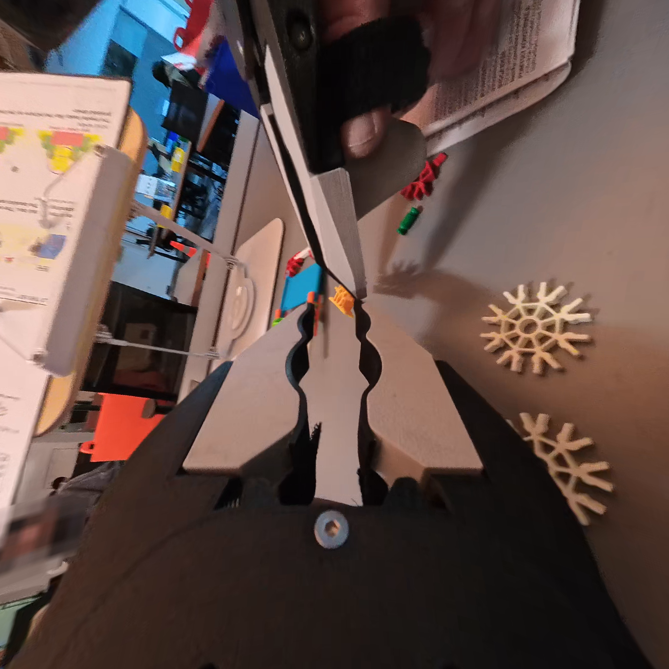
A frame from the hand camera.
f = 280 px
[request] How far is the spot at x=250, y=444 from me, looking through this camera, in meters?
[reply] About 0.068 meters from the camera.
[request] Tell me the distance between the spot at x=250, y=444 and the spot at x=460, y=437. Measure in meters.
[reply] Close to 0.051 meters.
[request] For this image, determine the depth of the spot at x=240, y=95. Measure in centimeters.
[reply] The camera is 42.3 centimeters from the spot at x=240, y=95.
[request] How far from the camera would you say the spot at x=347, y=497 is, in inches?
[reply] Approximately 7.0 inches.
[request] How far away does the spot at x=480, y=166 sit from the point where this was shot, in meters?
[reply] Looks like 0.154 meters.
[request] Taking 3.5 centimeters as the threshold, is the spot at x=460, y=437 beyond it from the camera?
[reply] yes
